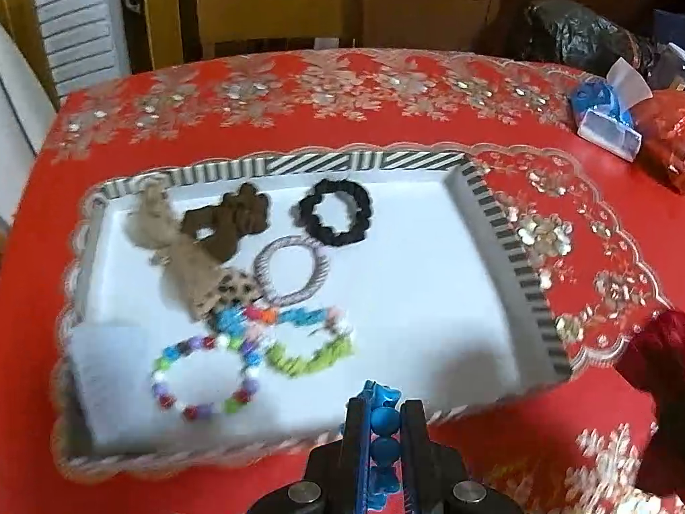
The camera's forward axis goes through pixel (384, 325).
xyz of the black scrunchie relative to the camera, in cm, axes x right, y down, z forward.
(-6.1, -8.4, 32.3)
